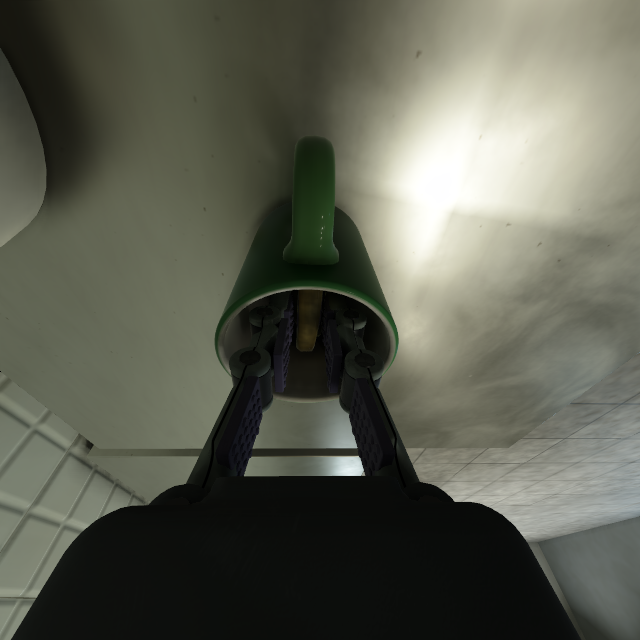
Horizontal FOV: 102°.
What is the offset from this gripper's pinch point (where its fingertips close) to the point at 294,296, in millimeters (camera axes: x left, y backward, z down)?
(7, 0, -13)

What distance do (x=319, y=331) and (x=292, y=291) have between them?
0.112ft

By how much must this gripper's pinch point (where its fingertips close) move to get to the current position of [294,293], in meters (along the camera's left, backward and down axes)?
(0.007, 0.001, -0.014)

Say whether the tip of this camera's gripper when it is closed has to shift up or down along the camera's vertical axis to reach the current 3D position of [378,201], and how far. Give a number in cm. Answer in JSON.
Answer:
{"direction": "up", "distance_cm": 7.4}

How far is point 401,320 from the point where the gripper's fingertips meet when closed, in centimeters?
12.2

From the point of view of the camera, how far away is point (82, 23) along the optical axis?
0.361 ft

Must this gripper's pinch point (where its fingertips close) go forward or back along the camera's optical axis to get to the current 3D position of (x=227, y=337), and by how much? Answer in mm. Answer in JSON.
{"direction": "back", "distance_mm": 26}

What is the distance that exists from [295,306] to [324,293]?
1.8 centimetres

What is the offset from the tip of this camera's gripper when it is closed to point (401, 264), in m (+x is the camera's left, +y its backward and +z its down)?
(-0.068, -0.053, -0.041)

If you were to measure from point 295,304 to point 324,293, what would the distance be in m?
0.018

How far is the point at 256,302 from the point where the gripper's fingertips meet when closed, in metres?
0.041

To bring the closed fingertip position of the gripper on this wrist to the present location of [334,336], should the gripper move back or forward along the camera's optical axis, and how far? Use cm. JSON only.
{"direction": "back", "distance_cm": 3.0}

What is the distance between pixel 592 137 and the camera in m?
0.142

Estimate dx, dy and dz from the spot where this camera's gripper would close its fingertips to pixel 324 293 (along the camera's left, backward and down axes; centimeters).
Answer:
(-0.9, 0.1, -1.4)

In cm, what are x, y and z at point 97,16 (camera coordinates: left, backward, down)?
(9.4, -10.9, -12.8)

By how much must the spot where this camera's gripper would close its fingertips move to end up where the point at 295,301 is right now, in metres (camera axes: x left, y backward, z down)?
(0.007, -0.003, -0.010)

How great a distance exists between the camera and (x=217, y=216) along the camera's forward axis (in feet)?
0.544

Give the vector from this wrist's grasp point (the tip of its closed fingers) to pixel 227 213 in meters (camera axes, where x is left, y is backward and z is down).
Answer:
(0.053, -0.025, -0.068)

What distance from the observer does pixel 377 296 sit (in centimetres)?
10.0

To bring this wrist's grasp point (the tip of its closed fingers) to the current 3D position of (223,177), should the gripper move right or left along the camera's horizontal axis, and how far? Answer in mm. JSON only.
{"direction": "left", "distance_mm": 50}
